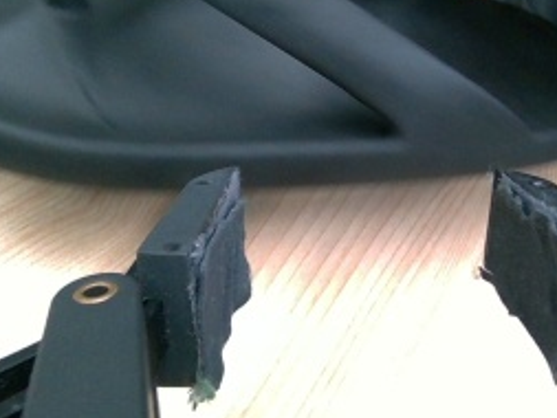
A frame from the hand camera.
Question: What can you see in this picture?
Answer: A large, smooth black object with a curved edge rests on a light wood-grain surface, with the worn pads of my gripper in front of it.

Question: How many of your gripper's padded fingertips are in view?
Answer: Two padded fingertips are in view.

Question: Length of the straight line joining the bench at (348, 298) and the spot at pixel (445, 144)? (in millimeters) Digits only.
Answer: 76

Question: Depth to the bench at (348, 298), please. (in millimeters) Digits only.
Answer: 203

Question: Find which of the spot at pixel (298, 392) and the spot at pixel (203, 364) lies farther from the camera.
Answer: spot at pixel (298, 392)

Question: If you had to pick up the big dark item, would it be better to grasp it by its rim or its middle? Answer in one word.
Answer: Rim

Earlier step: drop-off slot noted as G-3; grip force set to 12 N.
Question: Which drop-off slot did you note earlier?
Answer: The drop-off slot I noted was G-3.

